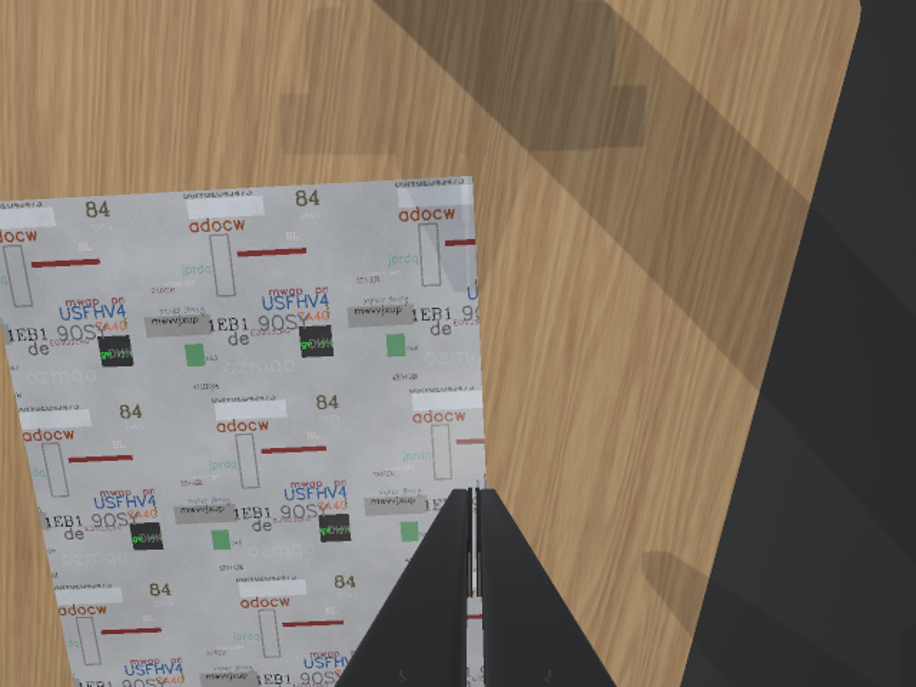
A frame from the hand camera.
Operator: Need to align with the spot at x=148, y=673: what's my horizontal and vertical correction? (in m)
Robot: left 0.161 metres / down 0.140 metres
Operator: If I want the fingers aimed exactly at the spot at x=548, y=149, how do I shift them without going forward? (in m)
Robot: right 0.031 metres / up 0.108 metres
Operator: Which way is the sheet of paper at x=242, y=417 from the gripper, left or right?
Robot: left
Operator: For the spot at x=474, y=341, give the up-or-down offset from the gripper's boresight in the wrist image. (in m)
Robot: up 0.027 metres
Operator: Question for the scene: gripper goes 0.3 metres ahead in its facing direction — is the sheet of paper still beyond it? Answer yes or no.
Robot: no
